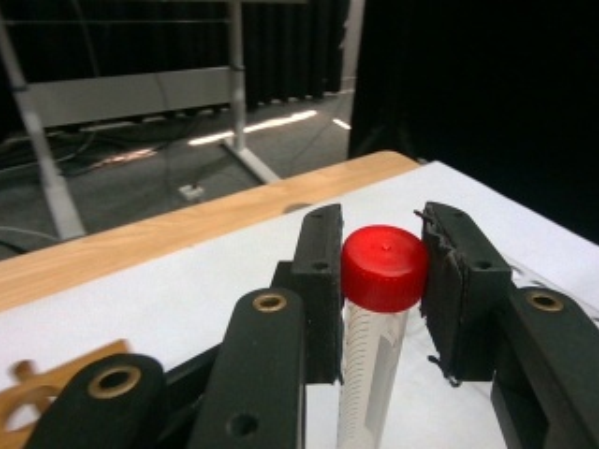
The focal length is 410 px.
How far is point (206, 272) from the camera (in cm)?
38.7
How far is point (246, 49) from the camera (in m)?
2.127
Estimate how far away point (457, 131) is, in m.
1.317
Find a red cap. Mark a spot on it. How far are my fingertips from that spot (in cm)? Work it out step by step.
Where the fingertips would meet: at (379, 252), depth ≈ 11.4 cm
Red cap: at (384, 253), depth ≈ 8.9 cm
Ahead = object depth − fingertip depth = 8.9 − 11.4 = -2.5 cm
Right of the fingertips ≈ -0.1 cm
Down from the fingertips ≈ -0.1 cm
Total distance = √(ahead² + right² + down²) = √((-2.5)² + (-0.1)² + (-0.1)²) = 2.5 cm
